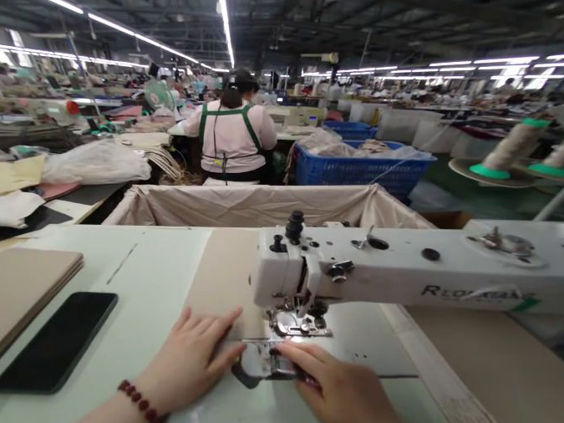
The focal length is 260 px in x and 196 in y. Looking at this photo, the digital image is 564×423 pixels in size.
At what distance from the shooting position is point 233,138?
134.3 cm

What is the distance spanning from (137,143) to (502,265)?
159.9 centimetres

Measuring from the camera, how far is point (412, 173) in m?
1.527

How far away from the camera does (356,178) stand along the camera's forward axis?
1.484 meters

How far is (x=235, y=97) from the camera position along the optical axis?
48.15 inches

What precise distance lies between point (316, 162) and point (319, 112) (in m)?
0.634

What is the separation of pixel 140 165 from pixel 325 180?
0.940m

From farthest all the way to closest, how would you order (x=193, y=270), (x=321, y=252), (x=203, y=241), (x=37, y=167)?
(x=37, y=167) → (x=203, y=241) → (x=193, y=270) → (x=321, y=252)

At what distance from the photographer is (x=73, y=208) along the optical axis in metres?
0.732

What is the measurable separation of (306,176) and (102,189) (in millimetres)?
1046

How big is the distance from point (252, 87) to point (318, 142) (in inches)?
20.32

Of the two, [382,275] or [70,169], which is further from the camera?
[70,169]

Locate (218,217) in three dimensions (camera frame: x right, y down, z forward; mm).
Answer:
(-245, 28, 1007)

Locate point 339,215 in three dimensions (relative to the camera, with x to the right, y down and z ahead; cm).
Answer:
(23.9, 1.9, 117.2)

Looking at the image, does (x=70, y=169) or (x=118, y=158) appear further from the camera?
(x=118, y=158)

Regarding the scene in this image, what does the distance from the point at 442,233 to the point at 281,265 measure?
0.216 meters

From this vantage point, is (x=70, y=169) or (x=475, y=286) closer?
(x=475, y=286)

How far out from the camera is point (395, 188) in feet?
5.335

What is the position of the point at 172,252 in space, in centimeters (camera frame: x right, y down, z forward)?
(-23.1, 11.4, 54.6)

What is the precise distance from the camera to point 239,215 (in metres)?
1.034

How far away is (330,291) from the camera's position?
1.033ft

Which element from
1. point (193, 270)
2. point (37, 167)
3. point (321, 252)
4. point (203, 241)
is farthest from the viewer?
point (37, 167)

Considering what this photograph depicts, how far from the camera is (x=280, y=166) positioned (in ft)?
6.130
